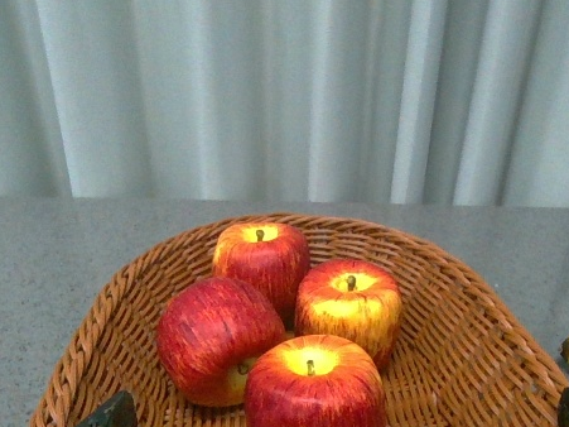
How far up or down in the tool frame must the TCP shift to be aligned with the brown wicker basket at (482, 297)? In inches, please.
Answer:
Move the gripper 3.3 inches down.
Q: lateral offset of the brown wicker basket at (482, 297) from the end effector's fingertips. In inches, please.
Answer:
4.1 inches right, roughly.
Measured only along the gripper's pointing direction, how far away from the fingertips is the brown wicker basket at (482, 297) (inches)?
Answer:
About 7.1 inches.
